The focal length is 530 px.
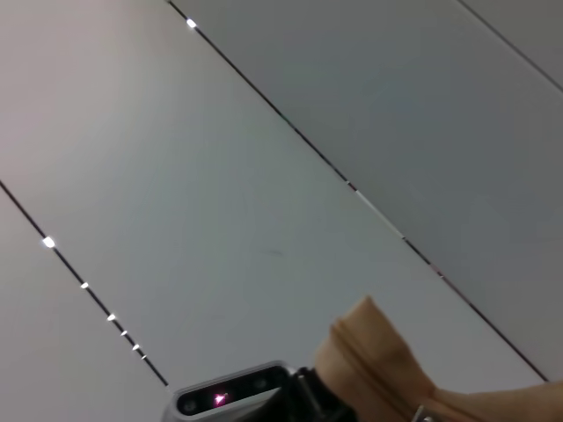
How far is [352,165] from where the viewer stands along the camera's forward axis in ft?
2.696

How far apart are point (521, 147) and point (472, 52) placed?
10.9cm

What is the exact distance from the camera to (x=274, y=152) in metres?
0.872

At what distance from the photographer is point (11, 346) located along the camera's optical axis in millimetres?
730

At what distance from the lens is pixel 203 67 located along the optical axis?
2.979 feet

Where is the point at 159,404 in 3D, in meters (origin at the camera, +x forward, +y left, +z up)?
(0.726, 0.173, -0.261)

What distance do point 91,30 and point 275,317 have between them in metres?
0.571

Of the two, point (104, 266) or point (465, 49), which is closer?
point (465, 49)

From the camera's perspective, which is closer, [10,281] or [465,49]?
[465,49]

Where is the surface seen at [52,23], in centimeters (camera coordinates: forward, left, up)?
(89.8, 39.2, 31.6)

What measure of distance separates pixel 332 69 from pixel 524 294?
0.387 metres

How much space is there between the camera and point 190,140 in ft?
2.833

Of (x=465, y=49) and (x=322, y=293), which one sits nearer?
(x=465, y=49)

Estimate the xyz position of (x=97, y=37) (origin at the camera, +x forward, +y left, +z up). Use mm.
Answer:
(901, 319, 294)

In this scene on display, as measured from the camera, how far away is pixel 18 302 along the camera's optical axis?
2.461ft

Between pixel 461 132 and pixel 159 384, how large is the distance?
0.510m

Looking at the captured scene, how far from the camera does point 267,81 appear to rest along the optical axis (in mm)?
851

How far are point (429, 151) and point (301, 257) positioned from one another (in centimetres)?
26.5

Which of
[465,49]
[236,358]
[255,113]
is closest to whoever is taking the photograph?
[465,49]

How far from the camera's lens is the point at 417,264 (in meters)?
0.832

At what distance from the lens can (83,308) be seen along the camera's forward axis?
75.8cm

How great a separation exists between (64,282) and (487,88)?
2.000ft

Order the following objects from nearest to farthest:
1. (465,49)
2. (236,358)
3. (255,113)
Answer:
1. (465,49)
2. (236,358)
3. (255,113)
